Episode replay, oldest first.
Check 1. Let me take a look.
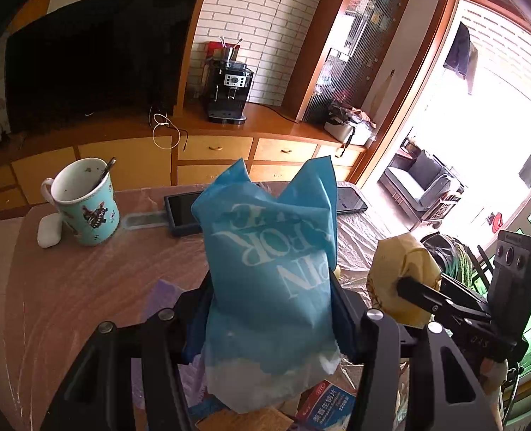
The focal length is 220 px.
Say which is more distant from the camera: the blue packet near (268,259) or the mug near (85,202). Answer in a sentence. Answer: It's the mug.
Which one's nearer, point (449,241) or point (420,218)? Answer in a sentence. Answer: The nearer one is point (449,241).
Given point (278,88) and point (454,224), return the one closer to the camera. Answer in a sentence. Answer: Point (278,88) is the nearer one.
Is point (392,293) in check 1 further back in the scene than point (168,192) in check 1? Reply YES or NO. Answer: NO
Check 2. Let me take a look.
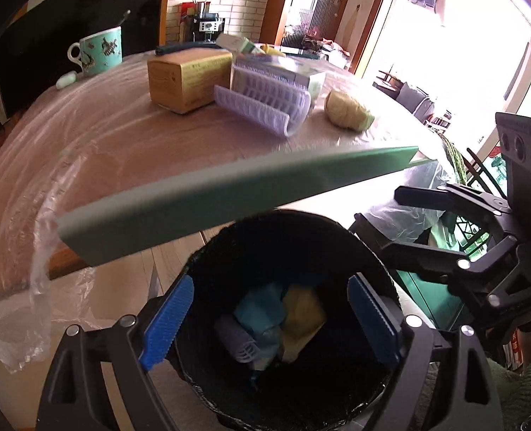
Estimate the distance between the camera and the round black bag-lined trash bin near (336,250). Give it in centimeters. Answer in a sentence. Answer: It's about 25.1 cm away.
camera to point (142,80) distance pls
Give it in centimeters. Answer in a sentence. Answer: I'd say 20.1 cm.
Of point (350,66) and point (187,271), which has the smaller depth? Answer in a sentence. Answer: Point (187,271) sits closer.
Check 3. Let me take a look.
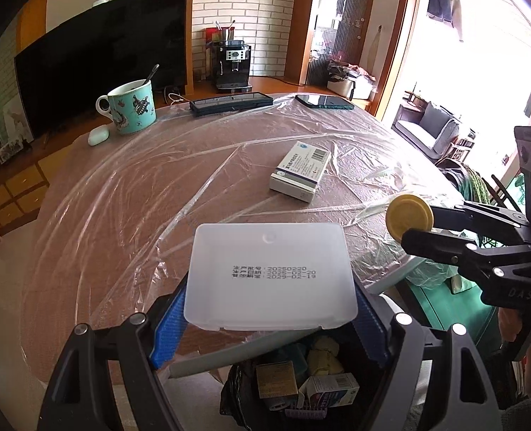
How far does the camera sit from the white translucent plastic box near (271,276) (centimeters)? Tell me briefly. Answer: Somewhere near 9.4 cm.
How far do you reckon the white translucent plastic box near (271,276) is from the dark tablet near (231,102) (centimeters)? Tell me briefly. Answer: Looks like 36.1 cm.
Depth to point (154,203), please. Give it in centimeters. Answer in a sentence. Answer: The depth is 20.9 cm.
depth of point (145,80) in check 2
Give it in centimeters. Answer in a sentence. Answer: Its depth is about 20.3 cm.
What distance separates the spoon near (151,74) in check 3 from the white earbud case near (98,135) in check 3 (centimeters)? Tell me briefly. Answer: Roughly 14.4 cm.
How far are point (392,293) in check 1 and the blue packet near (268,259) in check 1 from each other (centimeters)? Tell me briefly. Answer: About 14.6 cm.
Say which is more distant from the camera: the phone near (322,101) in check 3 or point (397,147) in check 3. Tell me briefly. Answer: Probably the phone near (322,101) in check 3.
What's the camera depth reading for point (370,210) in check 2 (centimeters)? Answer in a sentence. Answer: Point (370,210) in check 2 sits about 52.4 cm away.
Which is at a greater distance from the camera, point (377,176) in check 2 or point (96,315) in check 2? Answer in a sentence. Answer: I think point (96,315) in check 2.
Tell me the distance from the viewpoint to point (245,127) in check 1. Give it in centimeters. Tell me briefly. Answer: 119.2 cm.
